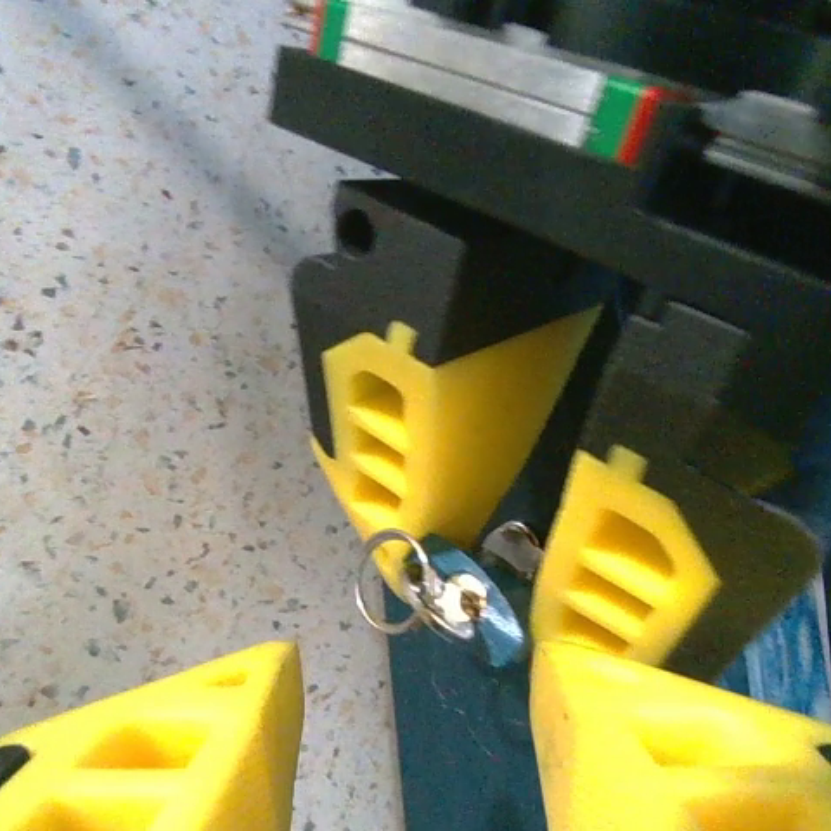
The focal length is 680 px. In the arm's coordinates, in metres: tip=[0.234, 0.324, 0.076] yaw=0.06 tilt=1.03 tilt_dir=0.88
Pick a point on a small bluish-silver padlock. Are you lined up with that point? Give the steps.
Small bluish-silver padlock: pixel (497, 620)
Where the gripper would land, going straight down: (167, 642)
Error right in the image ≈ 0.022 m
Error up in the image ≈ 0.007 m
Image right, in the arm's axes = (cos(yaw), sin(yaw)) = (cos(0.06), sin(0.06)) = (0.998, 0.060)
Image up, in the arm's axes = (-sin(yaw), cos(yaw)) = (-0.060, 0.998)
Move = error right × image right + error up × image up = 0.022 × (0.998, 0.060) + 0.007 × (-0.060, 0.998) = (0.022, 0.008) m
Target = tip + move = (0.234, 0.324) + (0.022, 0.008) = (0.256, 0.332) m
Distance to move = √(0.022² + 0.008²) = 0.023 m
Lined up (within 0.02 m)? 0.023 ≥ 0.02, so no
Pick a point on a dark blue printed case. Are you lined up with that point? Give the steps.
Dark blue printed case: pixel (456, 762)
Where the gripper would land, going straight down: (167, 642)
Error right in the image ≈ 0.066 m
Error up in the image ≈ -0.031 m
Image right, in the arm's axes = (cos(yaw), sin(yaw)) = (cos(0.06), sin(0.06)) = (0.998, 0.060)
Image up, in the arm's axes = (-sin(yaw), cos(yaw)) = (-0.060, 0.998)
Move = error right × image right + error up × image up = 0.066 × (0.998, 0.060) + (-0.031) × (-0.060, 0.998) = (0.068, -0.027) m
Target = tip + move = (0.234, 0.324) + (0.068, -0.027) = (0.302, 0.297) m
Distance to move = √(0.068² + (-0.027)²) = 0.073 m
Lined up (within 0.02 m)? 0.073 ≥ 0.02, so no
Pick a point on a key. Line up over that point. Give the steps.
Key: pixel (449, 599)
Where the gripper would land, going straight down: (167, 642)
Error right in the image ≈ 0.021 m
Error up in the image ≈ 0.010 m
Image right, in the arm's axes = (cos(yaw), sin(yaw)) = (cos(0.06), sin(0.06)) = (0.998, 0.060)
Image up, in the arm's axes = (-sin(yaw), cos(yaw)) = (-0.060, 0.998)
Move = error right × image right + error up × image up = 0.021 × (0.998, 0.060) + 0.010 × (-0.060, 0.998) = (0.020, 0.011) m
Target = tip + move = (0.234, 0.324) + (0.020, 0.011) = (0.254, 0.335) m
Distance to move = √(0.020² + 0.011²) = 0.023 m
Lined up before moving (within 0.02 m)? 0.023 ≥ 0.02, so no
